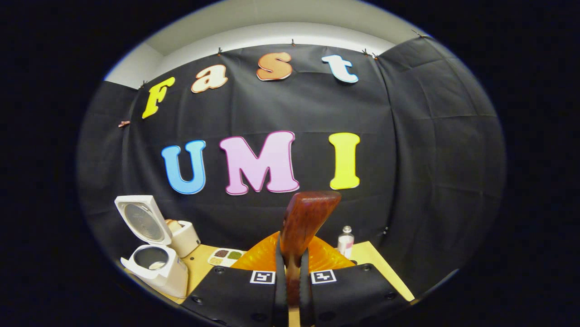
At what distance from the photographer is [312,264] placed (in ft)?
0.25

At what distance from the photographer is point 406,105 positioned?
60.0 centimetres

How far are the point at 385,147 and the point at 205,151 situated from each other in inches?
39.45

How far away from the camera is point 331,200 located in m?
0.07

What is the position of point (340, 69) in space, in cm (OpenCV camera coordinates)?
(32.2, -71.3, 69.1)

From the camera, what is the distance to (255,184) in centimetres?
66.9

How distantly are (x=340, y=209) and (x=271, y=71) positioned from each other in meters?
0.95

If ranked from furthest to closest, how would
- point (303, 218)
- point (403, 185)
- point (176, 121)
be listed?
point (403, 185) → point (176, 121) → point (303, 218)

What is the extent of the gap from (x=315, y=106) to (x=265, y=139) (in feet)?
1.07

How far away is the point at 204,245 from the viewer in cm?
60.4

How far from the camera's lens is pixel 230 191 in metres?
0.66

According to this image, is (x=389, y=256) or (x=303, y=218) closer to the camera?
(x=303, y=218)

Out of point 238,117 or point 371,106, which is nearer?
point 238,117

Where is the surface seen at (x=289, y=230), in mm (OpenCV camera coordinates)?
(-1, 43, 80)

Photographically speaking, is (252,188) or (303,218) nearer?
(303,218)

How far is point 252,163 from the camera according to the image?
0.66 m

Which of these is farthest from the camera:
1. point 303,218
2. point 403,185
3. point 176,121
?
point 403,185

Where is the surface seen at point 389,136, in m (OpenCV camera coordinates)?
(0.618, -0.215, 0.737)

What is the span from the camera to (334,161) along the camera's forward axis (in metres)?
0.70

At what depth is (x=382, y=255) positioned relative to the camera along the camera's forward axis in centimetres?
71.6

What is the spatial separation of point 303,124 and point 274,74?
0.39 meters

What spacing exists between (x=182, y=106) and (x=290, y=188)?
826mm

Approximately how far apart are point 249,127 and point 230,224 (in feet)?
1.86
